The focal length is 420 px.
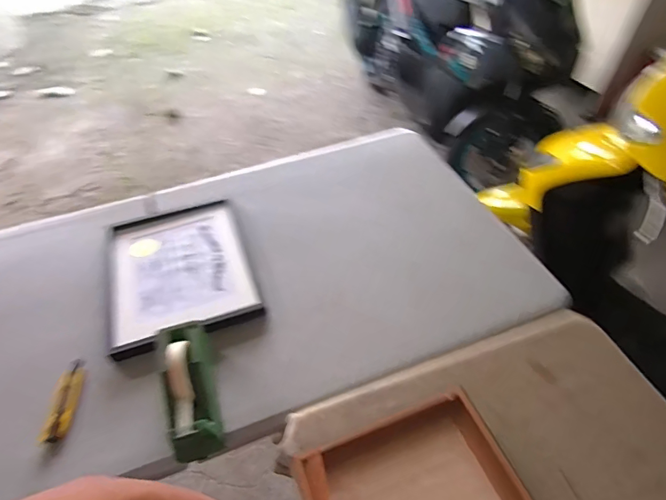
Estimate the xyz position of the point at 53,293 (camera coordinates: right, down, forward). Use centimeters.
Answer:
(-79.8, 12.4, 120.1)

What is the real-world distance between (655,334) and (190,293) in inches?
62.13

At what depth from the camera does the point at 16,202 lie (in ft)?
7.63

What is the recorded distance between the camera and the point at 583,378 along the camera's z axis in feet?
2.42

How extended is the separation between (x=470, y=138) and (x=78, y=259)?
69.80 inches

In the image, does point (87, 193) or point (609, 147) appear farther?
point (87, 193)

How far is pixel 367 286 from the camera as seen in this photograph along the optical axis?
89.8cm

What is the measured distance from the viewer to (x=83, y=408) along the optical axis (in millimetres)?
741

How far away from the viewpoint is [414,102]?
7.795 ft

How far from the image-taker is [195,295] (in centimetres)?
88.1

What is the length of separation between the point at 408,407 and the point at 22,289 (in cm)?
110.0

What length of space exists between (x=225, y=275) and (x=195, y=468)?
0.75 m

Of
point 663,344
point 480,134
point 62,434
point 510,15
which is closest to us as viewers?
point 62,434

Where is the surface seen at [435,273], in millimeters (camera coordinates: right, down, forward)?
(224, 52, 918)

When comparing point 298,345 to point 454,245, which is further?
point 454,245

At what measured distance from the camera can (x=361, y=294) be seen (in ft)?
2.93

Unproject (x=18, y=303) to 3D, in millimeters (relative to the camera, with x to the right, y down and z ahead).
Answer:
(-868, 147, 1162)

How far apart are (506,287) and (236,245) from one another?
1.989ft

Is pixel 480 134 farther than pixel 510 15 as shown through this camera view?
Yes

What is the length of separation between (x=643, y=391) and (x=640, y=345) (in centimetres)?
102.3

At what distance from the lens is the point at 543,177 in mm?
1324

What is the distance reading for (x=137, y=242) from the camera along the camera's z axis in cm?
97.3

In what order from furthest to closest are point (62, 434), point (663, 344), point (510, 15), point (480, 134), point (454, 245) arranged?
point (480, 134) > point (510, 15) > point (663, 344) > point (454, 245) > point (62, 434)
